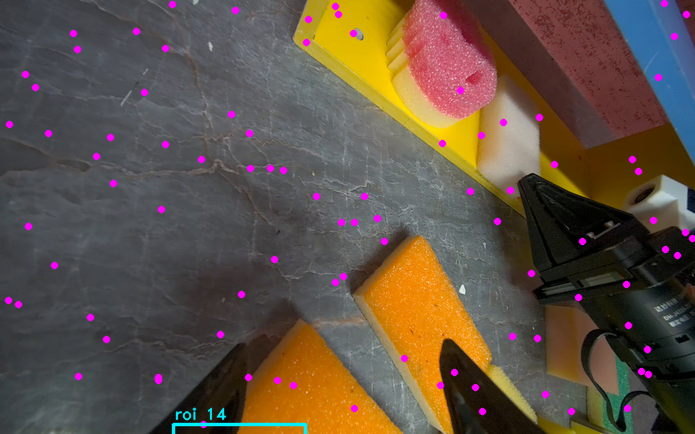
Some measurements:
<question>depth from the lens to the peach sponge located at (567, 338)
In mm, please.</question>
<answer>Approximately 270 mm</answer>
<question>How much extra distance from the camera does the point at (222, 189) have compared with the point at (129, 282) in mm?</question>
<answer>Approximately 27 mm</answer>
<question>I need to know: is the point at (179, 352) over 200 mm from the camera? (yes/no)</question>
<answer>No</answer>
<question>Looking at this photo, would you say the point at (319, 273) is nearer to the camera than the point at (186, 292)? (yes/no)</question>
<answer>No</answer>
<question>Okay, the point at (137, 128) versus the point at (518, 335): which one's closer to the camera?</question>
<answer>The point at (137, 128)</answer>
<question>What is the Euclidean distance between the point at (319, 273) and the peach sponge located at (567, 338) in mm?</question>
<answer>Approximately 299 mm</answer>
